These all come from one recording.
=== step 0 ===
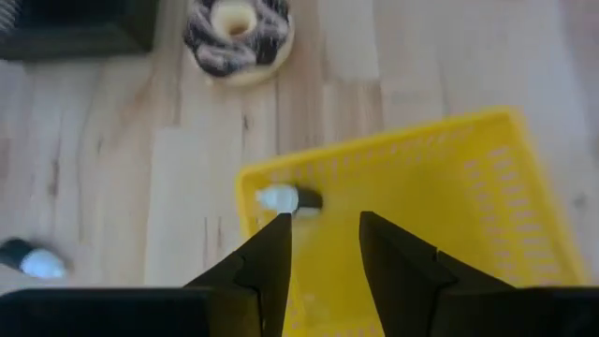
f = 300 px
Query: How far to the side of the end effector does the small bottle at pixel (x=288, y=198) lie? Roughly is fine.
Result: 18 mm to the left.
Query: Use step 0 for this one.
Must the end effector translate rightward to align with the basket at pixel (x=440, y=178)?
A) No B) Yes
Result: B) Yes
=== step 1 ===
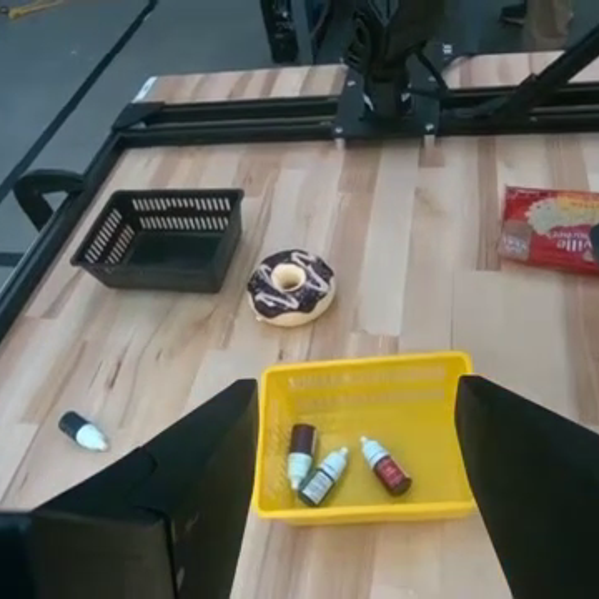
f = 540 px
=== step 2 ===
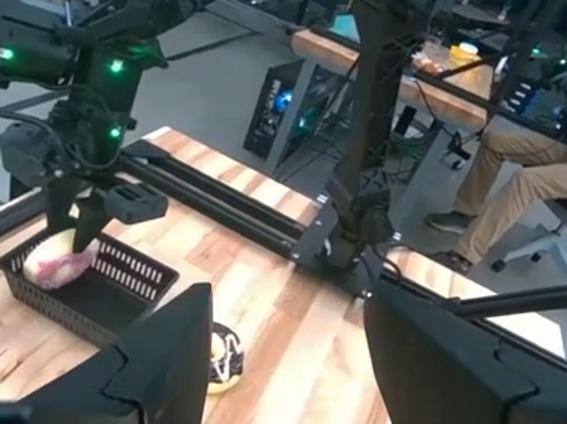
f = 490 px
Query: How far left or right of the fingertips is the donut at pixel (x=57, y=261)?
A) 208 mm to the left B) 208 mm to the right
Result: A) 208 mm to the left
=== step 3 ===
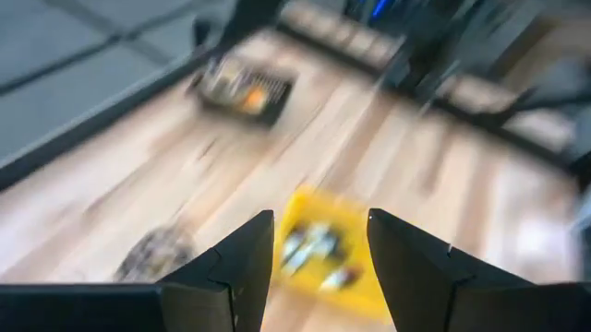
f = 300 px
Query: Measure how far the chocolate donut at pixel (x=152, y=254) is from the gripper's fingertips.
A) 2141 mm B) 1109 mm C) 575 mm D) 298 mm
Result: D) 298 mm
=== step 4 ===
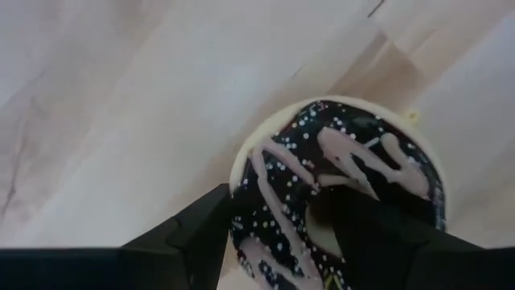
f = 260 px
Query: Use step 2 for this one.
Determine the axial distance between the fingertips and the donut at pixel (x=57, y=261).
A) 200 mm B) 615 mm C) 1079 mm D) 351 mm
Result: D) 351 mm
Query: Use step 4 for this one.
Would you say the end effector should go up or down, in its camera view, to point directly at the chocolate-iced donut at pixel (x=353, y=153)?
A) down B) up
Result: B) up
